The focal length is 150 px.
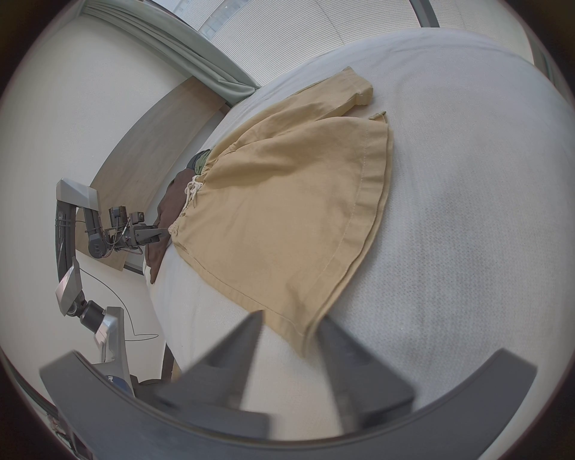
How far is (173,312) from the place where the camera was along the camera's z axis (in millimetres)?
229

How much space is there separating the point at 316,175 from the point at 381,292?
0.106 m

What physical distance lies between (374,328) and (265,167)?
184 mm

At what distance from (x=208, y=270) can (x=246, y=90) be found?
53.18 inches

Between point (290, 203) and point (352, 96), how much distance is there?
6.73 inches

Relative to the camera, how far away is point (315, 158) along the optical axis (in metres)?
0.141

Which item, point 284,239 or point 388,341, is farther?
point 284,239

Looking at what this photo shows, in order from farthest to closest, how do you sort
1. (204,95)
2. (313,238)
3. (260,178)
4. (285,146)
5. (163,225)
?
(204,95), (163,225), (260,178), (285,146), (313,238)

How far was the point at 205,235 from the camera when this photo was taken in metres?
0.212

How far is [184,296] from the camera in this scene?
22.3 cm

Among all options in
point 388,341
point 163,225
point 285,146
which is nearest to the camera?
point 388,341

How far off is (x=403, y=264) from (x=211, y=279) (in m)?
0.185

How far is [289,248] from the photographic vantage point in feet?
0.389

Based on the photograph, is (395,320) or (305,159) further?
(305,159)

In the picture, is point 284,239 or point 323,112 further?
point 323,112

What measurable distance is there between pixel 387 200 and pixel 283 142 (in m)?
0.120

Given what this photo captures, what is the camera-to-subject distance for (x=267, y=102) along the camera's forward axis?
47.1 cm

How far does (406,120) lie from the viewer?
0.113 metres

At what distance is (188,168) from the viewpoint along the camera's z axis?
1.726ft

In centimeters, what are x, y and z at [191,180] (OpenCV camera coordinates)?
(-31.4, -16.5, 45.4)

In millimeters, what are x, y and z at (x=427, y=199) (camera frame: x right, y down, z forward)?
(95, -21, 81)

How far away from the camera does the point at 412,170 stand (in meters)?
0.095

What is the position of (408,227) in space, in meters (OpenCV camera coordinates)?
(0.079, -0.002, 0.084)
